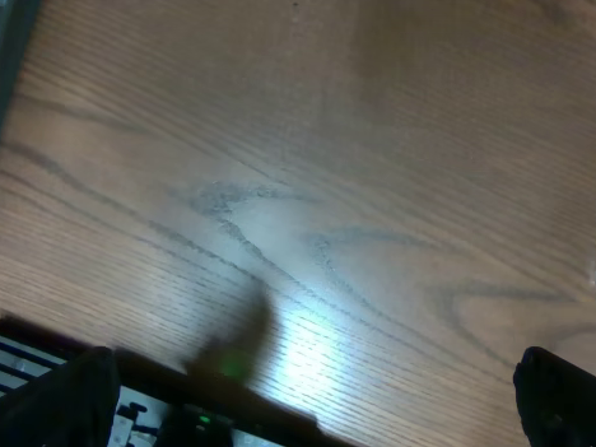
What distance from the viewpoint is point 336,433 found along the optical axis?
37.0cm

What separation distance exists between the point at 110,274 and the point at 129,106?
14.1cm

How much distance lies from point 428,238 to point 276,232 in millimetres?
121

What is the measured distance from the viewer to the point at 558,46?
29.0 centimetres

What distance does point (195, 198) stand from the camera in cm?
33.5

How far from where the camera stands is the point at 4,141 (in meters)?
0.34

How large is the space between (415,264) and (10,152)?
1.116ft

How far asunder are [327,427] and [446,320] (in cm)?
14.4

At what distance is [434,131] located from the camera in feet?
1.01

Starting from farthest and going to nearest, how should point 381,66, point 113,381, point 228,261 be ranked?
point 228,261 → point 381,66 → point 113,381

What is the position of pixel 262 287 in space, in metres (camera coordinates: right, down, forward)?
(-0.029, 0.053, 0.347)

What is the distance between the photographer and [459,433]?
0.36 m

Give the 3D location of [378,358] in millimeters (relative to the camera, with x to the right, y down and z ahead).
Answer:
(70, 116, 352)

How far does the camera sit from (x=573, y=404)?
0.07 m

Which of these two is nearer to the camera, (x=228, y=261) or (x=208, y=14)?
(x=208, y=14)

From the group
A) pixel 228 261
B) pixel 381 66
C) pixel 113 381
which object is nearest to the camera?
pixel 113 381

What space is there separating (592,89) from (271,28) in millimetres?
240

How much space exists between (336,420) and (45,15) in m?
0.41

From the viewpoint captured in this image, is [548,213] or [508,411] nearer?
[548,213]

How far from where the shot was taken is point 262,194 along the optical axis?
1.083 feet

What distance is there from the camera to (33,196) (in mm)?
346

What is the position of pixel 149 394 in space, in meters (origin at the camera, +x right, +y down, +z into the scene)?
(-0.124, 0.143, 0.348)

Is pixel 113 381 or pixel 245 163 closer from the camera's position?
pixel 113 381
